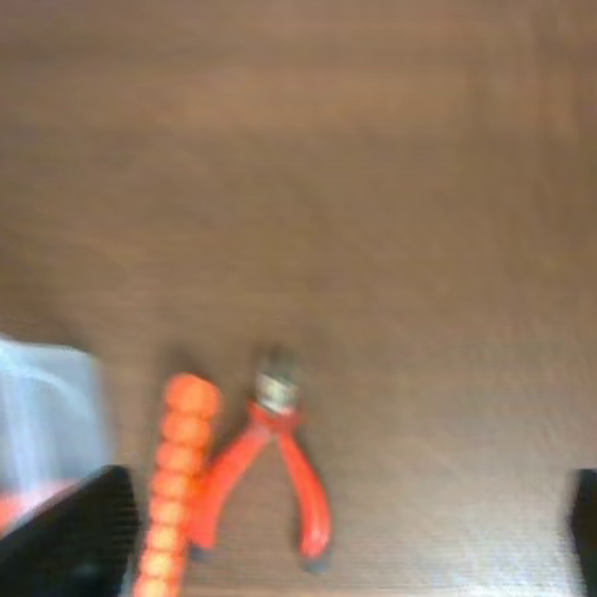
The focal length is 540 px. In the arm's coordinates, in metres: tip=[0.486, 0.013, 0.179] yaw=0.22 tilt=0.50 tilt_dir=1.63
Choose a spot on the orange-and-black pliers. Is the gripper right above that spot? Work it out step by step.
Orange-and-black pliers: pixel (276, 413)
Spot straight below the gripper: (317, 387)
Error right in the image ≈ -0.021 m
Error up in the image ≈ -0.013 m
Image right, in the arm's axes = (cos(yaw), sin(yaw)) = (cos(0.22), sin(0.22)) = (0.976, 0.218)
Image up, in the arm's axes = (-sin(yaw), cos(yaw)) = (-0.218, 0.976)
Move = error right × image right + error up × image up = -0.021 × (0.976, 0.218) + (-0.013) × (-0.218, 0.976) = (-0.018, -0.017) m
New position = tip + move = (0.486, 0.013) + (-0.018, -0.017) = (0.468, -0.004) m
Distance to move = √((-0.018)² + (-0.017)²) = 0.025 m
Lined up (within 0.02 m)? 0.025 ≥ 0.02, so no
